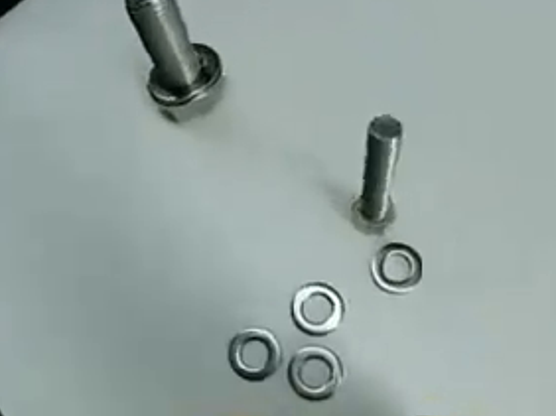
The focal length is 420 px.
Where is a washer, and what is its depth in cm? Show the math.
Pixel: (316, 290)
Edges: (292, 308), (344, 308)
Size in pixels = 344 - 292 = 52 px
True size ≈ 1.9 cm
Distance = focal length · true size / size in pixels = 420 · 1.9 / 52 = 15.3 cm
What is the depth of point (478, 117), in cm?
17.6
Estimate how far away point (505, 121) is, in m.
0.175
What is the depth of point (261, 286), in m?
0.155
